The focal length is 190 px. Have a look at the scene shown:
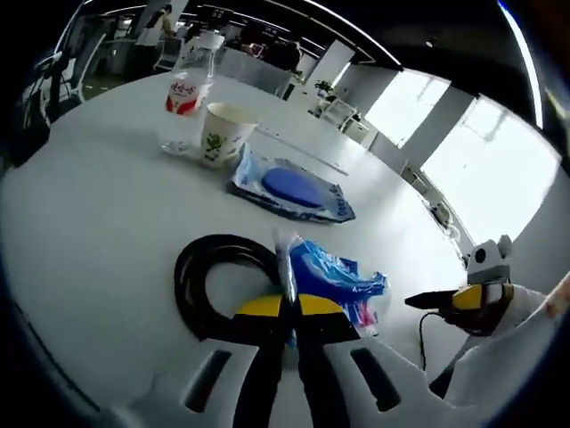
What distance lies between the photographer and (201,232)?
180 mm

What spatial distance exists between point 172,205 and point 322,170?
0.35 metres

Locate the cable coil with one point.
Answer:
[214, 276]

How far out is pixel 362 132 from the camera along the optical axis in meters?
3.04

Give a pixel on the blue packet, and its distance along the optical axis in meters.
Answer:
(331, 278), 0.147 meters

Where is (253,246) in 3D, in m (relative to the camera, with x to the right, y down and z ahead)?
(-0.037, 0.035, 0.185)

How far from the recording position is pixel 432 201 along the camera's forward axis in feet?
6.55

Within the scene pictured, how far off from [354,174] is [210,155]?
0.47m

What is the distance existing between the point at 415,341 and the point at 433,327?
0.11 meters

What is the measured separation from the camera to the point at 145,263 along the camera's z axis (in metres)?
0.13

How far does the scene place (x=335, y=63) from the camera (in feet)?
13.25

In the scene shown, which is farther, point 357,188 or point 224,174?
point 357,188

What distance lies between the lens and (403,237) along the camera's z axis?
0.47m

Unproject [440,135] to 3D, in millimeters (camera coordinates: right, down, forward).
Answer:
(2278, -1169, 2003)

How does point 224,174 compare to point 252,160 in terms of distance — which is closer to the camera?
point 224,174

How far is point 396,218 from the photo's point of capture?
1.760 ft

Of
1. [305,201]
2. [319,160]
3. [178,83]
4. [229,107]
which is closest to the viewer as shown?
[178,83]

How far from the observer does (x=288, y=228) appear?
0.25m

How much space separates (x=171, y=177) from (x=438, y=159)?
303.3cm
